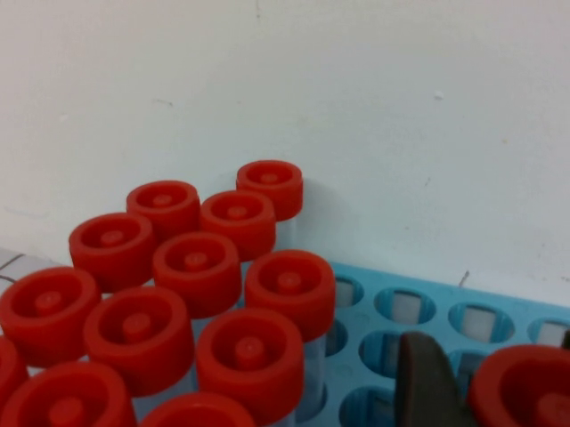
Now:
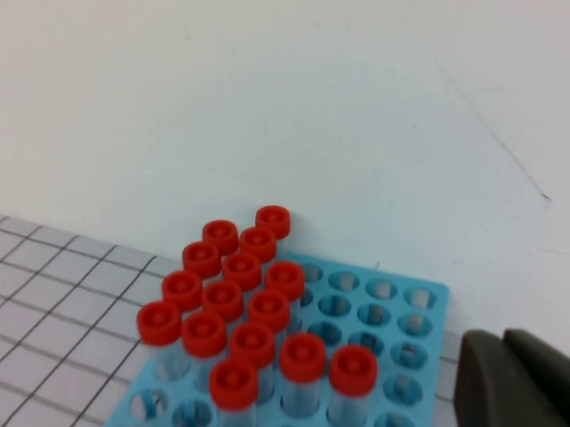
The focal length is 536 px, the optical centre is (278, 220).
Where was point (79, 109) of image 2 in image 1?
out of view
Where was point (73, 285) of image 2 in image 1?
out of view
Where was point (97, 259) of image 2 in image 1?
out of view
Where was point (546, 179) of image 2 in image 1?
out of view
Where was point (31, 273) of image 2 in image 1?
out of view
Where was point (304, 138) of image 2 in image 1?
[332, 16]
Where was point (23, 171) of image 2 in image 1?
out of view
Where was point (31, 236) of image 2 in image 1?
out of view
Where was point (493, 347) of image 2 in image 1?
on the gripper
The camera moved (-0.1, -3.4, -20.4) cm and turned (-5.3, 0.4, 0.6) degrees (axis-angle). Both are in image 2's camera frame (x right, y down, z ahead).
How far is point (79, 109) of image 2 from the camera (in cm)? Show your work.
Match in image 1: out of view, so can't triangulate
Estimated depth ~ 46.0 cm
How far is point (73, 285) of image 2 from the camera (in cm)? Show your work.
Match in image 1: out of view, so can't triangulate
Estimated depth ~ 52.3 cm
